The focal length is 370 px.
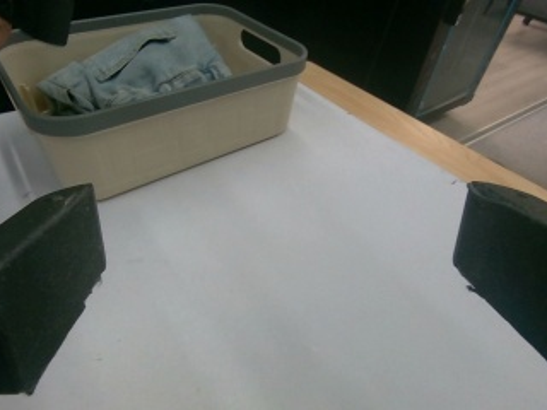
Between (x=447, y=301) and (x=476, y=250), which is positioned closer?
(x=476, y=250)

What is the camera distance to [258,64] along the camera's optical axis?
17.59 inches

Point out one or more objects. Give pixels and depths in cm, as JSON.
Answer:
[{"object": "basket", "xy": [173, 128], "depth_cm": 31.5}]

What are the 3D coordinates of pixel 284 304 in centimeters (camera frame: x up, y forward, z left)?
(-7.1, 26.6, -0.8)

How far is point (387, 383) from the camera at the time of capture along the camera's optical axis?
9.20 inches

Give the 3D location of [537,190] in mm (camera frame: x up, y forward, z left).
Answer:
(16, 430, -295)

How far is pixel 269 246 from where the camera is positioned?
304 mm

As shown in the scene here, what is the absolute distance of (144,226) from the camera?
1.004 feet

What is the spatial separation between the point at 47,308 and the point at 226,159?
32.2cm

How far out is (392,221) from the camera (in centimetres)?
34.1

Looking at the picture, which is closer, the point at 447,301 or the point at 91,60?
the point at 447,301

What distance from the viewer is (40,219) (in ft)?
0.232

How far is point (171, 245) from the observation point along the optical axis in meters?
0.294

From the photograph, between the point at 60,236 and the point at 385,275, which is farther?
the point at 385,275

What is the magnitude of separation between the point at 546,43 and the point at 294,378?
3.742 m

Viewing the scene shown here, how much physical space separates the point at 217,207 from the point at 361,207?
0.132 metres

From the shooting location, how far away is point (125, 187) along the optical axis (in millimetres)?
324

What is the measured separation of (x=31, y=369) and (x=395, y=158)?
1.319ft
